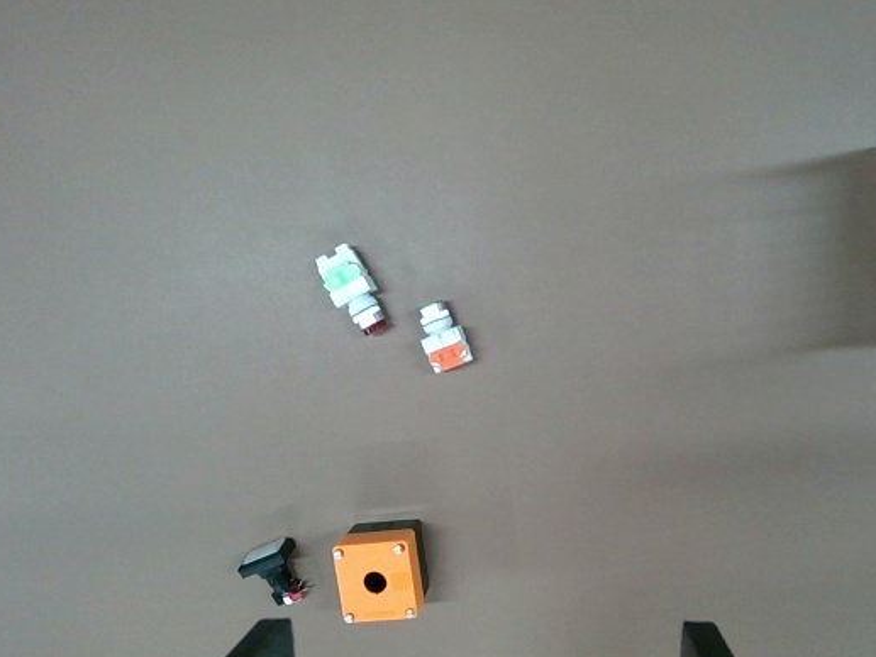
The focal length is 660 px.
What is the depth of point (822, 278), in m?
0.609
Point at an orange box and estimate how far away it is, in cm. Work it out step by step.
Position in the image: (382, 579)
Opposite edges: (335, 577), (424, 566)
Span in the image = sqrt((424 - 335)**2 + (577 - 566)**2) = 90 px
True span ~ 8.3 cm
Depth = focal length * true span / span in the image = 660 * 8.3 / 90 = 60.9 cm
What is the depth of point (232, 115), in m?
0.604
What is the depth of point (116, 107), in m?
0.606
